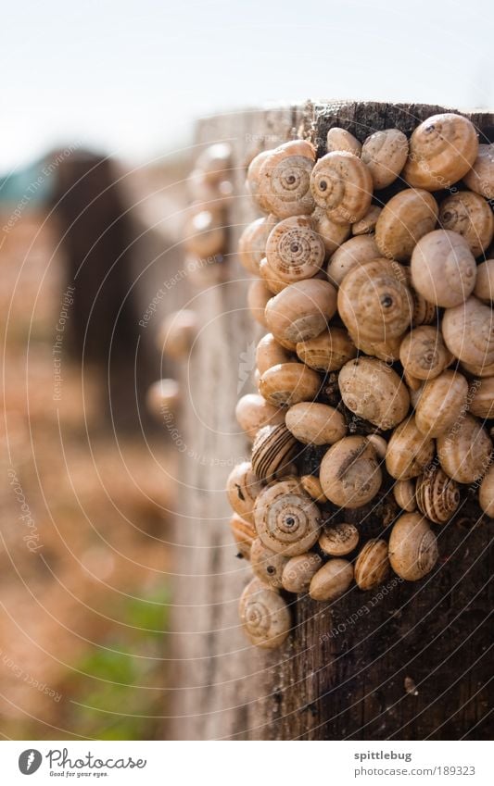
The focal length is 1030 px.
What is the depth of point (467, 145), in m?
0.214
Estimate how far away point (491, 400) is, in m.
0.217
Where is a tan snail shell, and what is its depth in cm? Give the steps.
Position in the image: (375, 302)
Endpoints: (368, 262), (382, 341)
Apparent size = sqrt((382 - 368)^2 + (341 - 262)^2) = 80 px
Real size ≈ 1.7 cm
Depth = focal length * real size / apparent size = 1030 * 1.7 / 80 = 21.9 cm
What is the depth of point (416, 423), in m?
0.217
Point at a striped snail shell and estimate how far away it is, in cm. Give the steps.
Position in the image: (441, 152)
Endpoints: (413, 186), (466, 118)
Apparent size = sqrt((466 - 413)^2 + (186 - 118)^2) = 86 px
Real size ≈ 1.8 cm
Depth = focal length * real size / apparent size = 1030 * 1.8 / 86 = 21.6 cm
